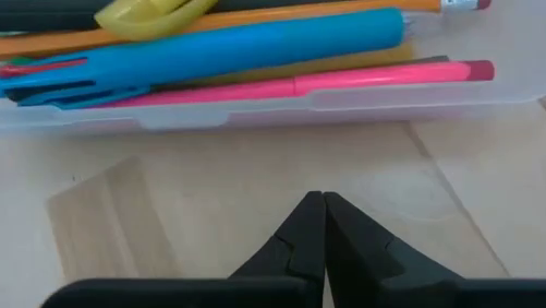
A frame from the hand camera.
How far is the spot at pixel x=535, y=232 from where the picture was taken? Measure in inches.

4.3 in

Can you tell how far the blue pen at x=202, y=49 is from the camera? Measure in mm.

103 mm

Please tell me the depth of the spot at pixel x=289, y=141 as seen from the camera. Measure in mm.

129 mm

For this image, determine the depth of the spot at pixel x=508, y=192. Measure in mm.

113 mm

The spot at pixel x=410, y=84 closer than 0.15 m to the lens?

yes

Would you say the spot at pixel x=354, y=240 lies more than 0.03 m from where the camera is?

yes

